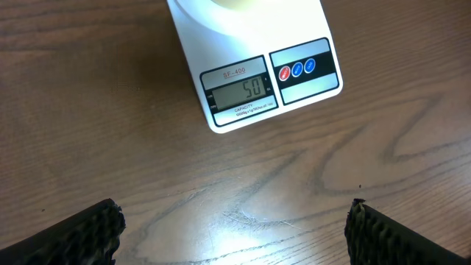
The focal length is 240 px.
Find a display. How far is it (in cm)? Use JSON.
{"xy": [246, 90], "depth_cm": 23.9}
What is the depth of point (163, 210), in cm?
24.1
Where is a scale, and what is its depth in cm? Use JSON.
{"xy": [257, 43], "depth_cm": 23.7}
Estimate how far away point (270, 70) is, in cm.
24.1
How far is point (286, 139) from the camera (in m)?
0.26
